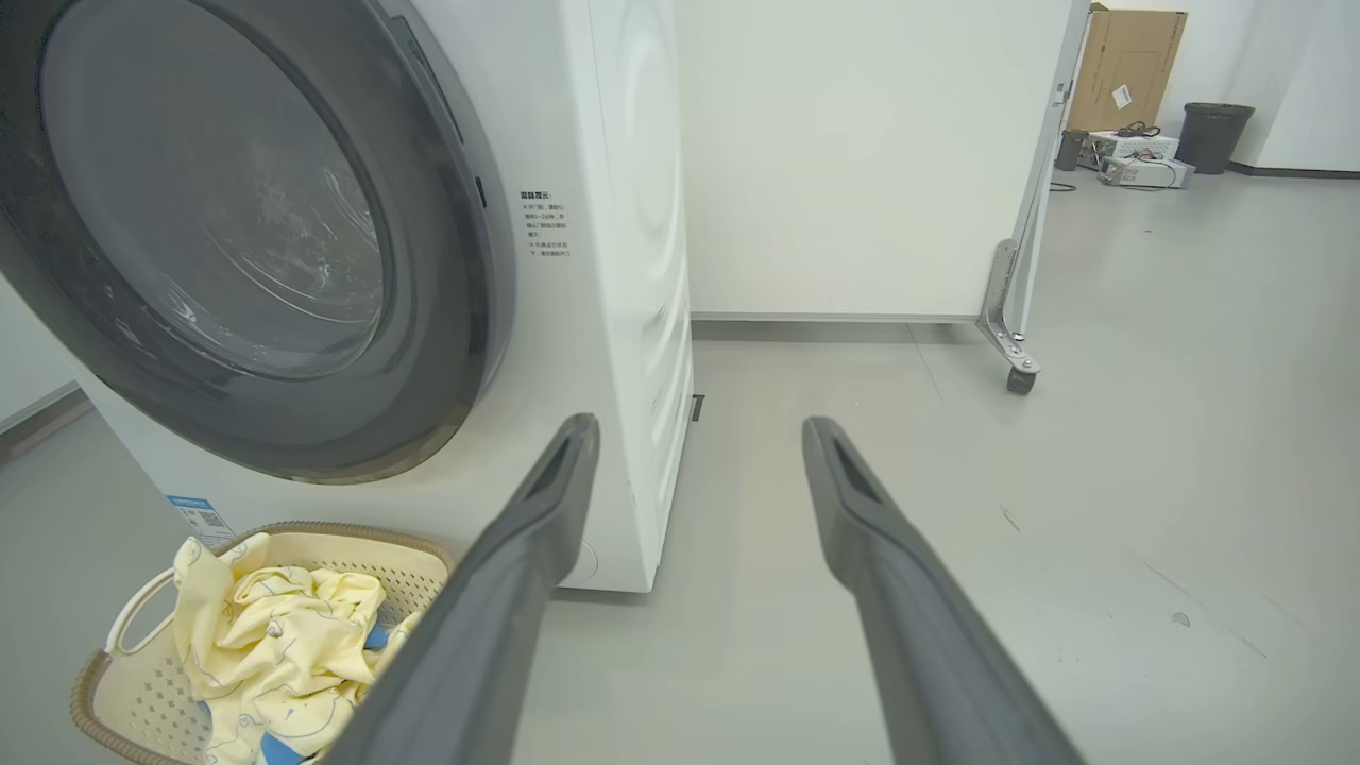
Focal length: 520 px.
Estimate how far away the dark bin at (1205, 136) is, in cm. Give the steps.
Physical span ≈ 21.3 cm
Edges: (1181, 132), (1237, 142)
Span in pixels = √((1237 − 1181)² + (142 − 132)²) = 57 px
Depth = focal length × physical span ÷ span in pixels = 520 × 21.3 ÷ 57 = 194.3 cm
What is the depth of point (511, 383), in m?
0.40
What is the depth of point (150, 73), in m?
0.33
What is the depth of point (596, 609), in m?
0.55
